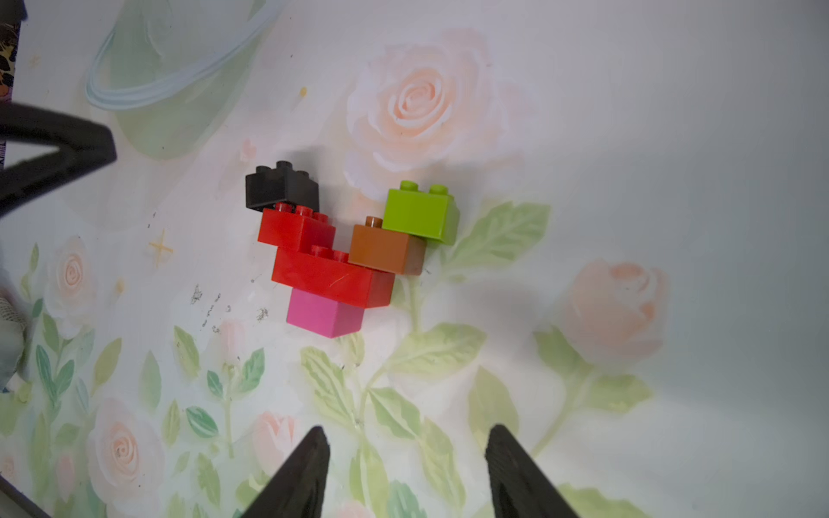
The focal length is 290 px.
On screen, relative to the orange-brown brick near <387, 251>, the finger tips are lower.
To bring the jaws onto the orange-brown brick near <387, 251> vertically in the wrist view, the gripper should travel 3 cm up.
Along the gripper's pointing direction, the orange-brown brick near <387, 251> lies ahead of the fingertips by 7 cm.
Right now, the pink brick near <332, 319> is 8 cm from the gripper tips.
